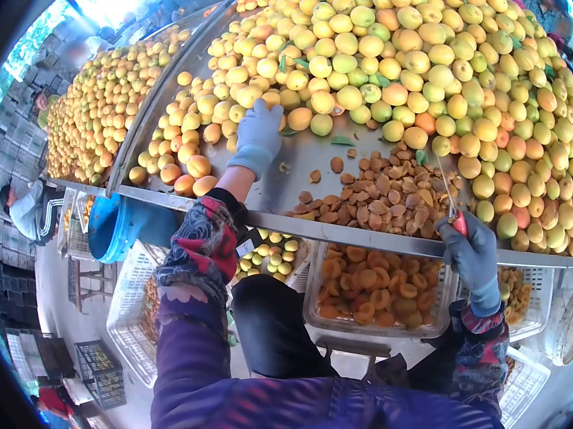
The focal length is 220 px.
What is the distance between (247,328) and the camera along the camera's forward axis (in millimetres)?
325

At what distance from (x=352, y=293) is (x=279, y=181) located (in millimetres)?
324

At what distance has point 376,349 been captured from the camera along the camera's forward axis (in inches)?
24.43

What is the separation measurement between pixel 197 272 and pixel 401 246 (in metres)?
0.278

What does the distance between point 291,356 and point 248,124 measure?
40.7cm

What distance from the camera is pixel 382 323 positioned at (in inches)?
17.58

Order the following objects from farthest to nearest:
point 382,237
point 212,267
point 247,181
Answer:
point 247,181 > point 382,237 > point 212,267

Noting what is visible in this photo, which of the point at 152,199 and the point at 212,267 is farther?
the point at 152,199

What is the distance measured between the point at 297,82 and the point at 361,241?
332 millimetres

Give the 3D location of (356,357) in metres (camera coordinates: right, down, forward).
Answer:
(0.230, 0.503, 0.620)

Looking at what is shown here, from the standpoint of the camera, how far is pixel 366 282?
0.484 m

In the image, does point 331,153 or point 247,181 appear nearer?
point 247,181

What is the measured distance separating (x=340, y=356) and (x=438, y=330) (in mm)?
375

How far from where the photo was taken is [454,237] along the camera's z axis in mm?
203

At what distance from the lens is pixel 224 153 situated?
0.481 m

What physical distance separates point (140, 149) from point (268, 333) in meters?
0.598

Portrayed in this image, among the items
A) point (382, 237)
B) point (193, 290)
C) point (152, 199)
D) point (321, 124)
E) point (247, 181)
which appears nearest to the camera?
point (193, 290)

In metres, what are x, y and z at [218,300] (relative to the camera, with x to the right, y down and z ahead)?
(-0.090, 0.113, 0.263)

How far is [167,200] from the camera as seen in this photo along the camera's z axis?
0.416m

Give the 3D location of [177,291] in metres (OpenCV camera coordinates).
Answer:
(-0.120, 0.084, 0.209)

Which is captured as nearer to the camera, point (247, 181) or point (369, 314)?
point (247, 181)

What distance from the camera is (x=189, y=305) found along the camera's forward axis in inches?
7.93

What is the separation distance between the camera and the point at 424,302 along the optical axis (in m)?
0.431
